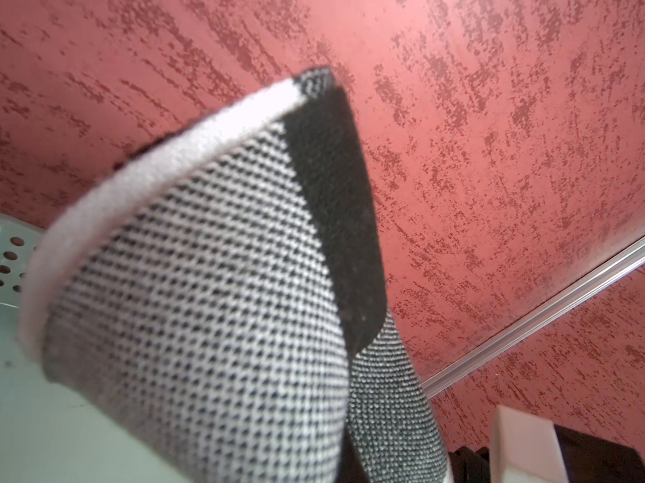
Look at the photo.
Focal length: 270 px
farther item, point (441, 130) vs point (472, 467): point (441, 130)
measured distance point (539, 135) to point (11, 467): 541 mm
further back: point (69, 69) or point (539, 135): point (539, 135)
3D distance between point (441, 130) and point (472, 467): 253 mm
depth to point (3, 76): 140 mm
point (69, 69) to point (3, 76) dist: 35 mm
closer to viewer point (11, 467) vs point (396, 200): point (11, 467)
